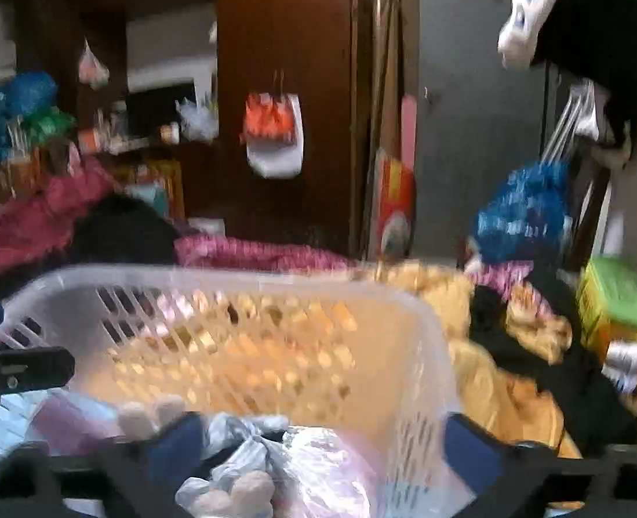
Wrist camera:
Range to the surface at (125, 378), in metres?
0.312
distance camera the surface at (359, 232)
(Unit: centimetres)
249.7
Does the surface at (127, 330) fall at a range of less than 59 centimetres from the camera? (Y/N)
Y
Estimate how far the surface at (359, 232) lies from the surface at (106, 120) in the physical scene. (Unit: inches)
79.5
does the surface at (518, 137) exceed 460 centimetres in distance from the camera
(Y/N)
N
